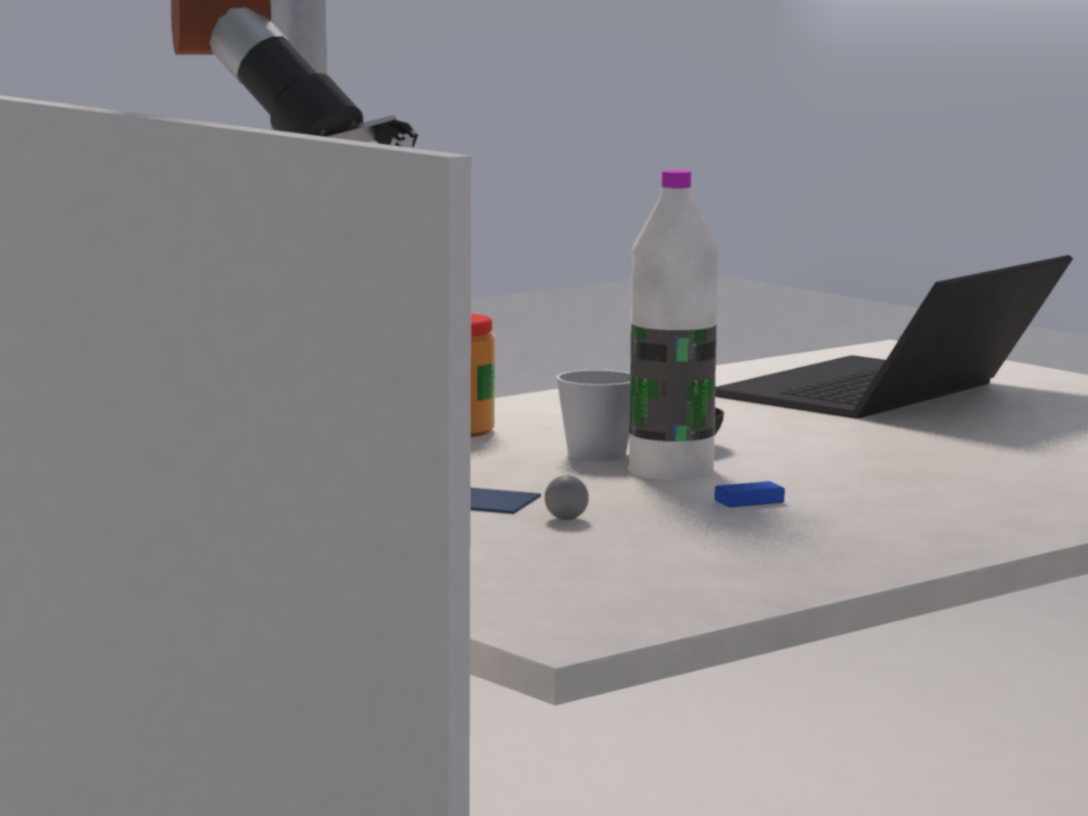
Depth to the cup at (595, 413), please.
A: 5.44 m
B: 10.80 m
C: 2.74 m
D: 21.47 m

C

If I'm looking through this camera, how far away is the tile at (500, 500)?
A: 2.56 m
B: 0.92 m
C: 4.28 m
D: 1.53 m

A

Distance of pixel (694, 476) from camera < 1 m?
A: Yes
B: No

B

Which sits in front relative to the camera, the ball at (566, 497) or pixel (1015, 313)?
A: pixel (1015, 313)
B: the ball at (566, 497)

B

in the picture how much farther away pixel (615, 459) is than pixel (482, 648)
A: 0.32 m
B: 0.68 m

B

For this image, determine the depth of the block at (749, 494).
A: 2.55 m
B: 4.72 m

A

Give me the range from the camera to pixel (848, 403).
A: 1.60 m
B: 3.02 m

B

